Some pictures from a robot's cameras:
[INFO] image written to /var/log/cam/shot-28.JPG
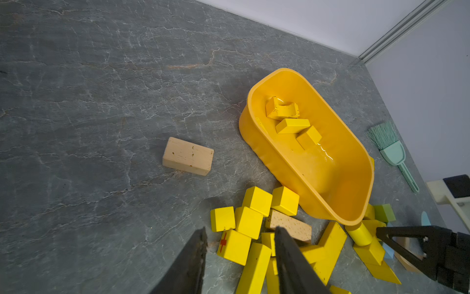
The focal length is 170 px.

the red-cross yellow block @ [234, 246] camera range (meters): 0.19
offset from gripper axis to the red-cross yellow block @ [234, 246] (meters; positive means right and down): (+0.00, +0.10)
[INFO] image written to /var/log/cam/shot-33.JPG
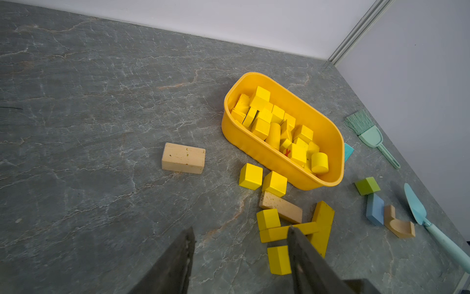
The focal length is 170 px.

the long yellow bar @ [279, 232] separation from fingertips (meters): 0.17
